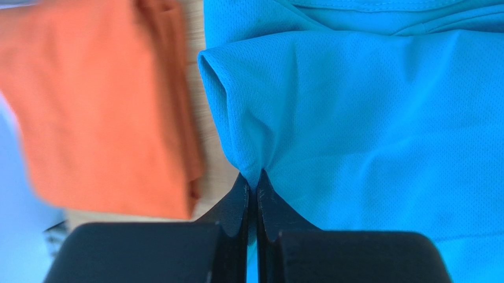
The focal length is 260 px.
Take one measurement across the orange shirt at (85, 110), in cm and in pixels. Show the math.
Real span ≈ 18.9 cm
Endpoints: (11, 110), (193, 110)
Apparent span = 193 - 11 = 182 px
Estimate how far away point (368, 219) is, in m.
0.18
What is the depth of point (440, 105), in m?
0.15
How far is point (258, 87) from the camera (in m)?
0.12
